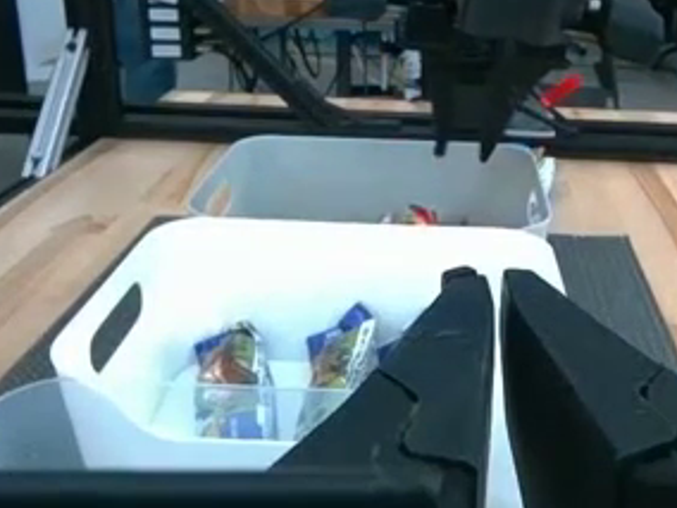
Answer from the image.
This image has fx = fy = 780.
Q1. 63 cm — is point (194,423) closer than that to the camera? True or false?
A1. true

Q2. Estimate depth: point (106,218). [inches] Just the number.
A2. 24.1

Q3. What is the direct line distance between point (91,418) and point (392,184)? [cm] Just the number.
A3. 28.1

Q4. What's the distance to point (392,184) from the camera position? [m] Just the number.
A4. 0.521

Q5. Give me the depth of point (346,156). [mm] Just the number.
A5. 517

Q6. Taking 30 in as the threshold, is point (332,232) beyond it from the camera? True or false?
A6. false

